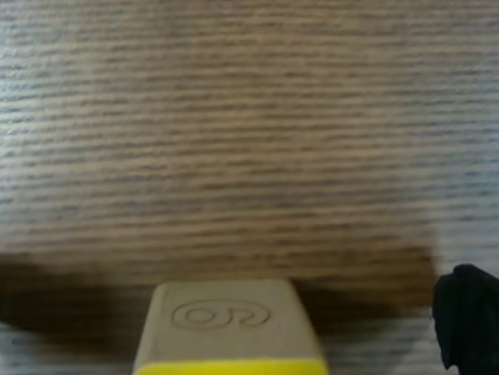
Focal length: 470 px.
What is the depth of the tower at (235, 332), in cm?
7.9
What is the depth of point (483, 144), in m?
0.102
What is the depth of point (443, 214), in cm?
10.3
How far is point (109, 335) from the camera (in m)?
0.103
